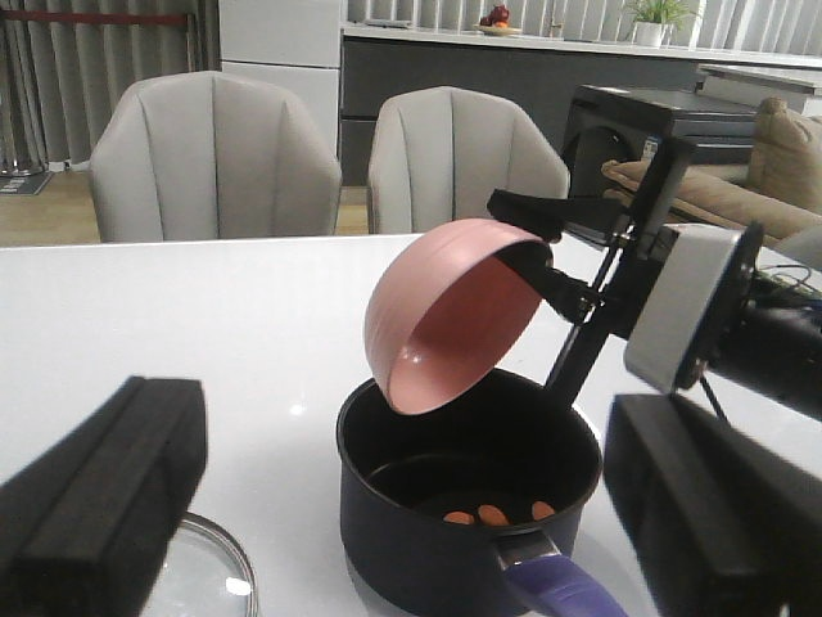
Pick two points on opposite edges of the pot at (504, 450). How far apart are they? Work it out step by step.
True size ≈ 15.2 cm
Opposite edges: (341, 502), (591, 491)
Apparent size = sqrt((591 - 341)^2 + (502 - 491)^2) = 250 px
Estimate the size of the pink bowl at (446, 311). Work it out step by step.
True size ≈ 11.5 cm
Opposite edges: (380, 388), (516, 227)
Apparent size = sqrt((516 - 380)^2 + (388 - 227)^2) = 211 px
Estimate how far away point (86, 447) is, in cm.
8.4
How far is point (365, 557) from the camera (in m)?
0.387
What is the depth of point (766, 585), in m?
0.070
